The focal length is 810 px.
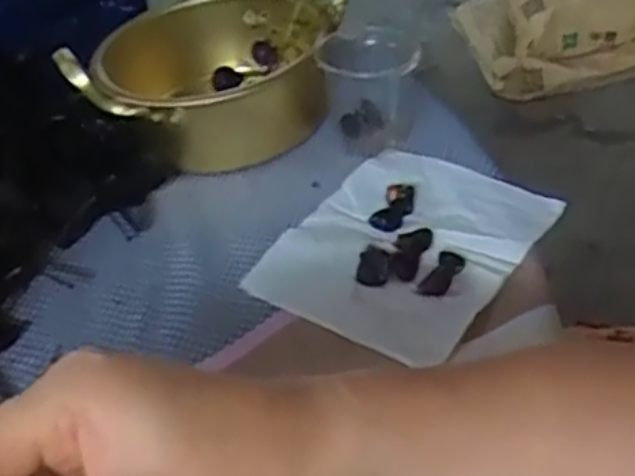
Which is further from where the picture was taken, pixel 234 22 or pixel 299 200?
pixel 234 22

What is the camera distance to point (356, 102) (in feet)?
1.94

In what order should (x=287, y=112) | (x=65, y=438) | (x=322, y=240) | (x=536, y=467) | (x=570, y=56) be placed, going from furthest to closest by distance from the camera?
(x=570, y=56), (x=287, y=112), (x=322, y=240), (x=536, y=467), (x=65, y=438)

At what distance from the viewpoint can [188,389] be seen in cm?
23.3

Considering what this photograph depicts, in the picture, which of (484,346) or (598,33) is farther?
(598,33)

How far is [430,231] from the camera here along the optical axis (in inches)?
19.50

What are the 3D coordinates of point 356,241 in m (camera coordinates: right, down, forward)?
(0.025, 0.002, 0.504)

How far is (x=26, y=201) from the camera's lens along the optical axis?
0.52m

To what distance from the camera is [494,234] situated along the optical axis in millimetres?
491

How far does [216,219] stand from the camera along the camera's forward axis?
54.7cm

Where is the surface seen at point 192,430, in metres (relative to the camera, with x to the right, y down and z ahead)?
(-0.034, 0.053, 0.223)

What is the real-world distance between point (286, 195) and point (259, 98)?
6.9 cm

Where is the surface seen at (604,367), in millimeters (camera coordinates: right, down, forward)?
(119, 54, 332)

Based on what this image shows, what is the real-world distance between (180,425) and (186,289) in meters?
0.28

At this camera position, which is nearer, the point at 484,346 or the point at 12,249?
the point at 484,346

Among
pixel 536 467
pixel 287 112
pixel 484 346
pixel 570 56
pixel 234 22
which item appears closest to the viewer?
pixel 536 467

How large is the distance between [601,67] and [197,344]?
2.12m

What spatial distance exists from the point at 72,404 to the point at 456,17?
7.456 ft

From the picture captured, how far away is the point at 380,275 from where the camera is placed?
18.70 inches

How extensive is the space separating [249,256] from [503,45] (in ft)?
5.98

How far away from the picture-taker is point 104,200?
0.56 meters

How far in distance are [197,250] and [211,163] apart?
82 mm

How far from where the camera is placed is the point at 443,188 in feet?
1.76
